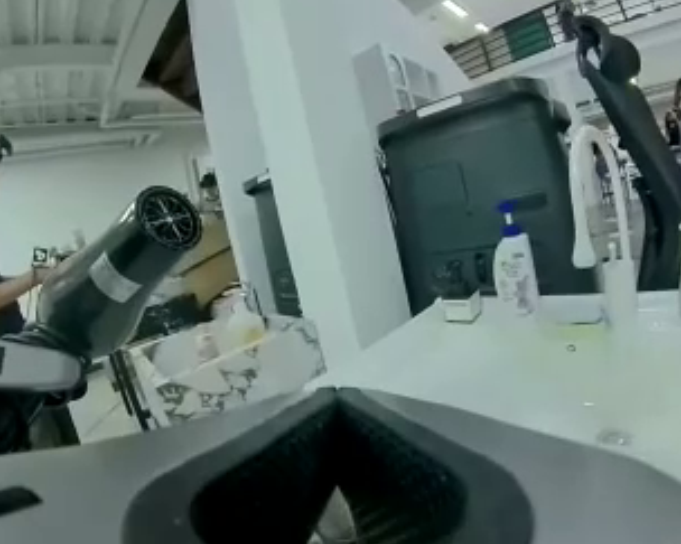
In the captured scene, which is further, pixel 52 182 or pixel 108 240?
pixel 52 182

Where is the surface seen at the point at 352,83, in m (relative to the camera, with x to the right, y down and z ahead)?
(0.038, -0.568, 0.928)

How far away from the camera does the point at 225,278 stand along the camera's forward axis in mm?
2042

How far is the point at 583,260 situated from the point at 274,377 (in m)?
0.786

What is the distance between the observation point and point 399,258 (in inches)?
44.12

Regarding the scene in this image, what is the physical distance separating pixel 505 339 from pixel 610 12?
6392mm

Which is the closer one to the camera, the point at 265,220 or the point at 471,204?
the point at 471,204

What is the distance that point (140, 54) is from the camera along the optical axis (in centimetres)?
215.7

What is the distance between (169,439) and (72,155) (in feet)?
14.940

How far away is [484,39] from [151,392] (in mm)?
6578

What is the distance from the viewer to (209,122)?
1.669 meters

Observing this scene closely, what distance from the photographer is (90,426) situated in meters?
2.273

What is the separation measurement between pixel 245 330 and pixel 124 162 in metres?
3.828

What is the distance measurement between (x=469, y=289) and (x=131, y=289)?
73.0 cm

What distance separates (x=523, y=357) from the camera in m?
0.566

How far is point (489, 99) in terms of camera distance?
0.767 metres

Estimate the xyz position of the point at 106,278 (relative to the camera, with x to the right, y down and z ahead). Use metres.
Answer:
(-0.151, 0.008, 0.194)

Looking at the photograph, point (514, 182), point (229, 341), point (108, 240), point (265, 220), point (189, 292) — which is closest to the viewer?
point (108, 240)

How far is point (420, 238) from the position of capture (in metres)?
1.049

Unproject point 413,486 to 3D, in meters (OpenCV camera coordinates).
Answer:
(0.018, 0.053, 0.077)

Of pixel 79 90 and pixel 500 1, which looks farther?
pixel 500 1

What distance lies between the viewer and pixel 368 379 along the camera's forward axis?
65.1 cm

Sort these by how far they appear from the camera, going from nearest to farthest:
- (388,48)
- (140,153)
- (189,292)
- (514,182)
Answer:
(514,182)
(189,292)
(388,48)
(140,153)
